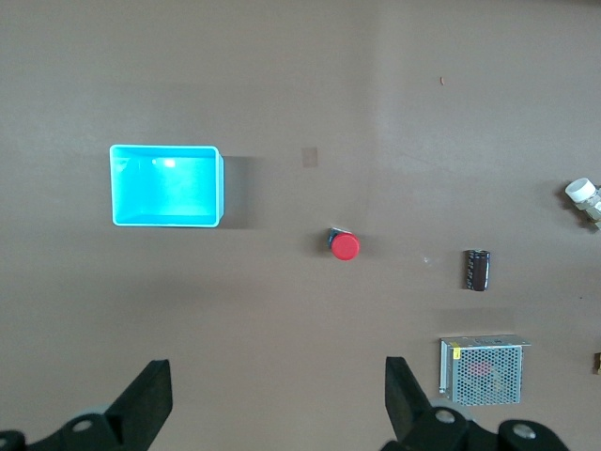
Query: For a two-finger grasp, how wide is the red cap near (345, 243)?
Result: 39 millimeters
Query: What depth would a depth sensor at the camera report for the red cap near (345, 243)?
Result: 499 millimeters
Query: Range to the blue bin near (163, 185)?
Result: 556 millimeters
